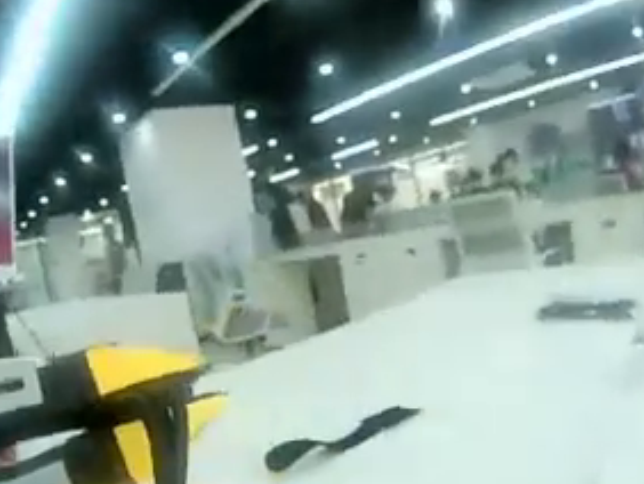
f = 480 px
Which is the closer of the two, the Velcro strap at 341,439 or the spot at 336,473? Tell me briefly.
the spot at 336,473

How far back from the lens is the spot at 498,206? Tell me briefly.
It's roughly 2.23 m from the lens.

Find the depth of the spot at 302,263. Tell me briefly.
Depth: 3.75 m.

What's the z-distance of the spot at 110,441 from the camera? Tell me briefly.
Roughly 0.15 m from the viewpoint.

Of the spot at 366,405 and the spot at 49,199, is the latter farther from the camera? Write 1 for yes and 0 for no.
1

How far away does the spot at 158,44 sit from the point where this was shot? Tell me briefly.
It's roughly 3.73 m from the lens.

